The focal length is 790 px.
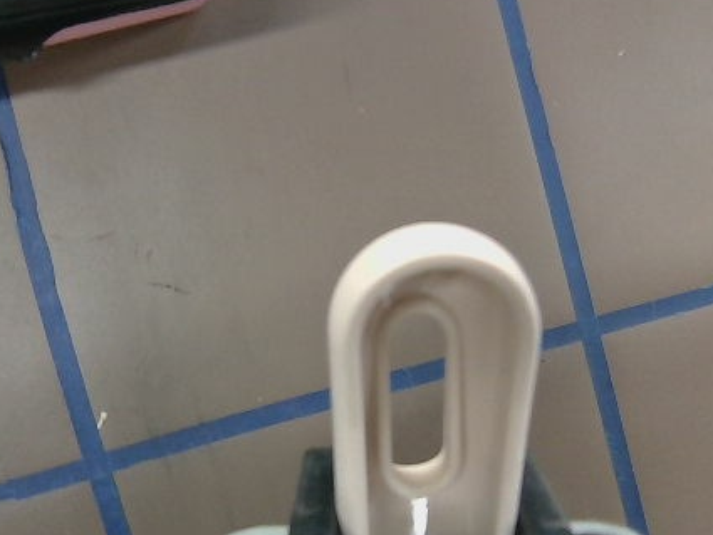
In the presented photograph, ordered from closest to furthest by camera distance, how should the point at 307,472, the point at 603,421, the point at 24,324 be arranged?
the point at 307,472, the point at 24,324, the point at 603,421

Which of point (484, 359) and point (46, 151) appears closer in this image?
point (484, 359)

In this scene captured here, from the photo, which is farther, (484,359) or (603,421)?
(603,421)

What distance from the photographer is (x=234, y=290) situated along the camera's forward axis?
0.358 metres

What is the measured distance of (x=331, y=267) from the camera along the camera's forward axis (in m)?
0.364

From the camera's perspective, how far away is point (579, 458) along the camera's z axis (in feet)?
1.232

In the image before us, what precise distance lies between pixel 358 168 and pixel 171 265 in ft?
0.315

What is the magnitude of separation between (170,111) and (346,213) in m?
0.092

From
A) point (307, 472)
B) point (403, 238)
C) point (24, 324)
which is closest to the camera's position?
point (403, 238)

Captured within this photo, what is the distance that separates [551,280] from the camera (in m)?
0.377

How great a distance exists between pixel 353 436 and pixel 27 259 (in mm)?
267

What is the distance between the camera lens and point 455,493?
139 mm

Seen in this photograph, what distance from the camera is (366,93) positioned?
36.8 cm

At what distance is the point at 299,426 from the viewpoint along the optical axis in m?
0.359

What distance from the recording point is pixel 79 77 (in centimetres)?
35.3

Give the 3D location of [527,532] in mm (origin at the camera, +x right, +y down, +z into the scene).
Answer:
(27, 42, 124)

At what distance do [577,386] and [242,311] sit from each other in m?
0.164

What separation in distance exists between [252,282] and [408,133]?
0.101 m

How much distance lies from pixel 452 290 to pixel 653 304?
0.290 meters

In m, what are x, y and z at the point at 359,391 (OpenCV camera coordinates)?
(0.001, 0.019, 0.123)

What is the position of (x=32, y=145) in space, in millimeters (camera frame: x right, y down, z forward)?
(-143, -54, 349)

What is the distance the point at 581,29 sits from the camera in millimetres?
383

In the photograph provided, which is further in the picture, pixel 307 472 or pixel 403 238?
pixel 307 472
